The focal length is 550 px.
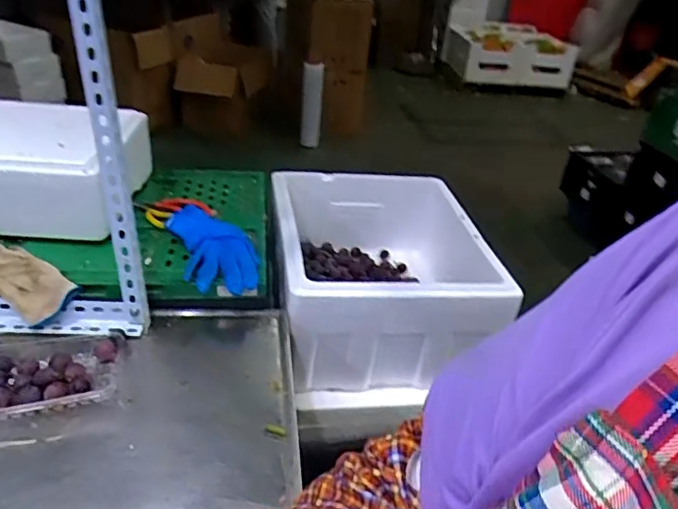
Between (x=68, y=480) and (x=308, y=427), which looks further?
(x=308, y=427)

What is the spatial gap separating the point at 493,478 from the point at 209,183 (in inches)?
35.14

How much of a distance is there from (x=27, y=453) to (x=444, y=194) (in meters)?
0.790

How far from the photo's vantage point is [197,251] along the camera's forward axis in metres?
0.816

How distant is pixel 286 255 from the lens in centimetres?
86.9

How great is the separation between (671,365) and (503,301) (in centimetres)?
67.6

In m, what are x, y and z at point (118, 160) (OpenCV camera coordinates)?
(-0.261, -0.111, 0.647)

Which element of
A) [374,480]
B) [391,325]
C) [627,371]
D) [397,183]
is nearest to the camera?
[627,371]

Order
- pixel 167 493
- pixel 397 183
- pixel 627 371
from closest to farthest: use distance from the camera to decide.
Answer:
pixel 627 371, pixel 167 493, pixel 397 183

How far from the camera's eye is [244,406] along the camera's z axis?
662 mm

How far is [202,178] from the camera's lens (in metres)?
1.043

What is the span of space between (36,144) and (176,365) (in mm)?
566

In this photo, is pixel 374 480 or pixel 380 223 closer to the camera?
pixel 374 480

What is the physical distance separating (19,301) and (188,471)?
344mm

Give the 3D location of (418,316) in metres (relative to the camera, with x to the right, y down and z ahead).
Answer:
(0.121, 0.094, 0.831)

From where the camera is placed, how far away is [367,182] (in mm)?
1089

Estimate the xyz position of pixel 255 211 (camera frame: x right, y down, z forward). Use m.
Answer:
(-0.149, -0.076, 0.976)

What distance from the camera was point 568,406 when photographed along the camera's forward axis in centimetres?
19.4

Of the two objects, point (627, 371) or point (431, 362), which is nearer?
point (627, 371)

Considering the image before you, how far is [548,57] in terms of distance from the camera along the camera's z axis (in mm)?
2097

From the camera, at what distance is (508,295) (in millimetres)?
829

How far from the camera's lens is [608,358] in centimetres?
18.8

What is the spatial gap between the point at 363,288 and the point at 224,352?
8.43 inches
